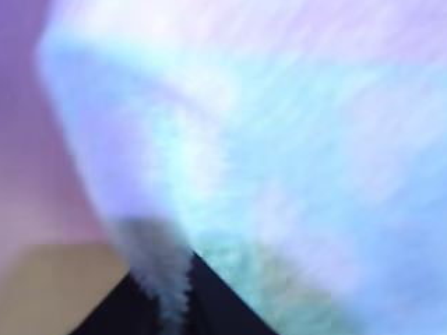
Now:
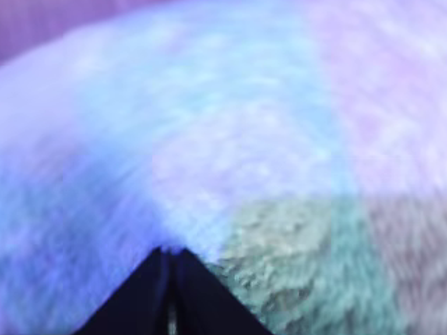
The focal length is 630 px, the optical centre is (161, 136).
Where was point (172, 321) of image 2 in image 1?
on the gripper
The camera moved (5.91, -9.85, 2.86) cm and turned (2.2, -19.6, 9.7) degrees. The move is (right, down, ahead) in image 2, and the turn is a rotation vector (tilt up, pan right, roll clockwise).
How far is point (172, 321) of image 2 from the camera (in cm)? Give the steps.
Match in image 1: it moves with the camera, so can't triangulate
Depth: about 11.9 cm
